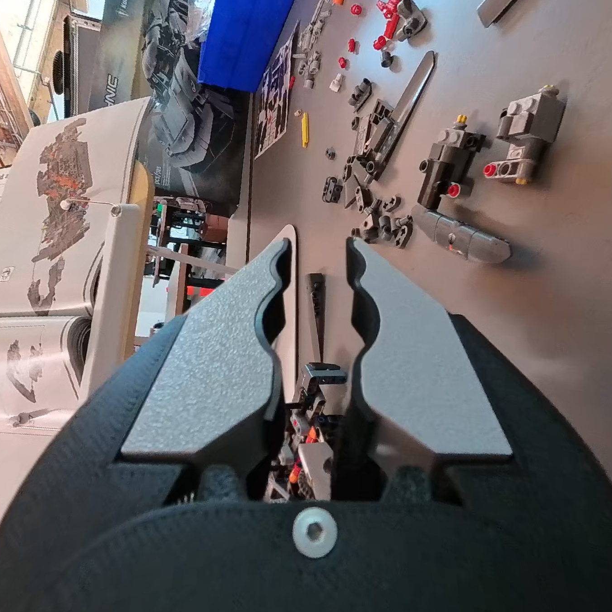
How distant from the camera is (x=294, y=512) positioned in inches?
2.11

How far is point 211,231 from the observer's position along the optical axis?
176.22 inches

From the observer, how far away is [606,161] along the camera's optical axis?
0.409 feet

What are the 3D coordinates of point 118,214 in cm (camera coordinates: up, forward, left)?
(9.1, 34.7, 17.8)

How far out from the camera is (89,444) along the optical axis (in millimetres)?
67

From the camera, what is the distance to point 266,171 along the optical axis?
1.743 feet

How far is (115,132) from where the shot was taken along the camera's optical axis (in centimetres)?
39.2

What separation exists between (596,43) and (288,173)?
346 mm

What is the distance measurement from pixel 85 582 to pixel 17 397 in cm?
38.1

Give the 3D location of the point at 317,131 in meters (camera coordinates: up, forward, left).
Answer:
(0.186, 0.369, -0.013)

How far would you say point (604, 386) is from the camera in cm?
12.3

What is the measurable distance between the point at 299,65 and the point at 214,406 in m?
0.469

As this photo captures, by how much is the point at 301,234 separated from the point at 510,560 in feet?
1.176

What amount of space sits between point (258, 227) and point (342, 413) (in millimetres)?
345

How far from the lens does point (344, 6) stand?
0.336m

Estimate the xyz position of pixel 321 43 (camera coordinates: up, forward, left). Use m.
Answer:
(0.295, 0.382, -0.017)

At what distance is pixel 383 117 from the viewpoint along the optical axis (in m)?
0.251
